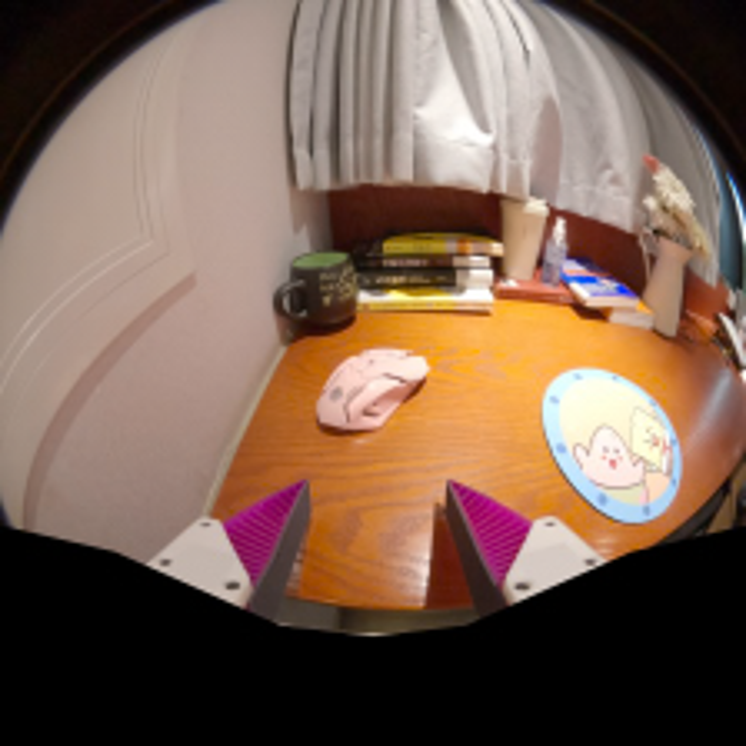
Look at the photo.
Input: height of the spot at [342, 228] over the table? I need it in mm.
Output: ~91 mm
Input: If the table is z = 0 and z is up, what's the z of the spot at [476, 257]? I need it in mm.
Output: ~74 mm
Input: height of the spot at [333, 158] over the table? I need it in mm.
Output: ~241 mm
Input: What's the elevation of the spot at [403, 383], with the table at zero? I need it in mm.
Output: ~29 mm
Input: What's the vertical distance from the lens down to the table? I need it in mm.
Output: ~208 mm
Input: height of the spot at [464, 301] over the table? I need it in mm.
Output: ~22 mm
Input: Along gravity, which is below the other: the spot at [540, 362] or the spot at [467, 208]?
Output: The spot at [540, 362]
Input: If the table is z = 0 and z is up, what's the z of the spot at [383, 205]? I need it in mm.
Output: ~138 mm
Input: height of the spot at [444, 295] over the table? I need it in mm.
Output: ~25 mm
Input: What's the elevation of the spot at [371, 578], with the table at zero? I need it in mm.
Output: ~0 mm
